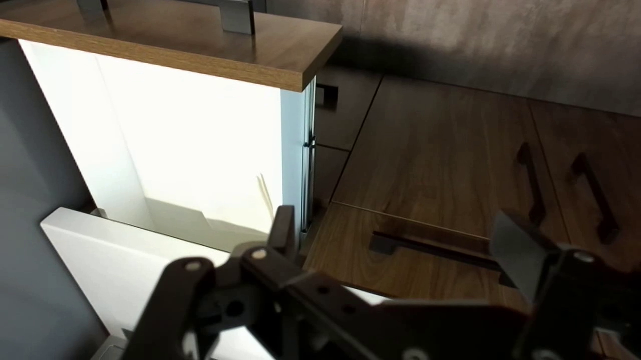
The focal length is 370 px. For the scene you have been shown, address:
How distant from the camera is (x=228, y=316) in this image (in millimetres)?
114

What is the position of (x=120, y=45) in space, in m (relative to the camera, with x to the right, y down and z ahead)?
(-0.194, -0.131, 0.354)

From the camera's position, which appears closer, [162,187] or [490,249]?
[490,249]

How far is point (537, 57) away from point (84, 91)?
1.040 metres

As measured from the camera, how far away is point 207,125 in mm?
481

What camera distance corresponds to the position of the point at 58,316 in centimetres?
61.6

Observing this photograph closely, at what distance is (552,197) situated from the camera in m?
0.652

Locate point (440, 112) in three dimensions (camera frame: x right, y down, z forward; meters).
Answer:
(0.279, -0.164, 0.869)

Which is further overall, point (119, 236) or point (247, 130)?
point (119, 236)

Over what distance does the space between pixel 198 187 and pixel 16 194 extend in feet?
0.767

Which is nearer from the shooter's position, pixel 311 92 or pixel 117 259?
pixel 311 92

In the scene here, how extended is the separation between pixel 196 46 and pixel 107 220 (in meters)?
0.341

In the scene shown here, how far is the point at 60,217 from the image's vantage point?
1.800 ft

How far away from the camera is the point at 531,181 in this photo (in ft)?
2.214

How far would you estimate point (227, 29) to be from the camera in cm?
38.5

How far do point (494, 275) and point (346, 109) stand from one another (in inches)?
19.28

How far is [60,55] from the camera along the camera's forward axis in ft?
1.493

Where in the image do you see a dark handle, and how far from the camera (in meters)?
(237,18), 0.375 meters
